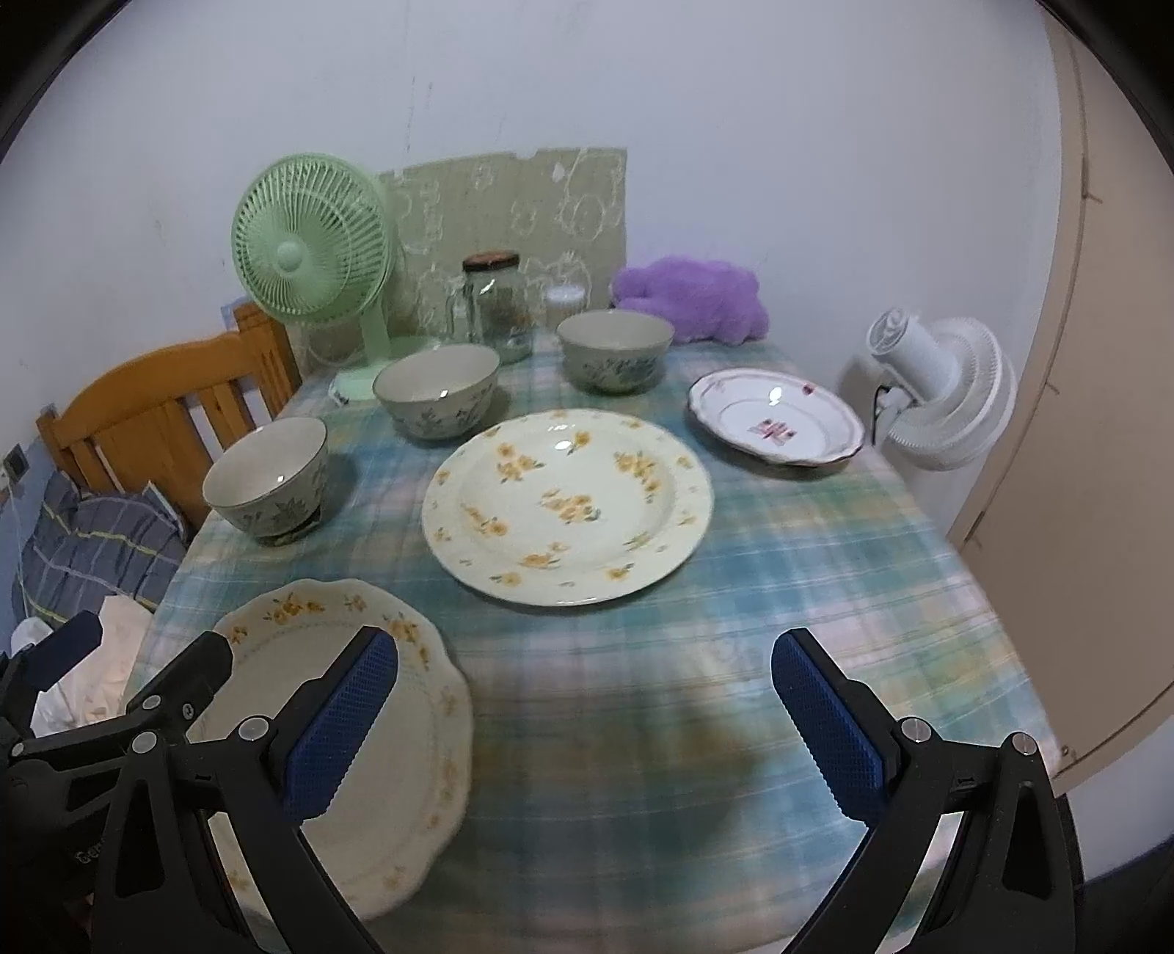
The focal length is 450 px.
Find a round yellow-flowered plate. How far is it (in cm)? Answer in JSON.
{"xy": [569, 507], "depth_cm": 34.1}
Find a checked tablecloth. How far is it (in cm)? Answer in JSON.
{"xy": [771, 588], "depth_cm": 28.2}
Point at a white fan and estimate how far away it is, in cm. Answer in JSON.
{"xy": [940, 390], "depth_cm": 53.5}
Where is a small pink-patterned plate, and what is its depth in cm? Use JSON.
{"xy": [778, 426], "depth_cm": 42.0}
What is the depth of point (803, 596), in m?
0.274
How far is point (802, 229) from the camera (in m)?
0.560
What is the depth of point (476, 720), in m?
0.223
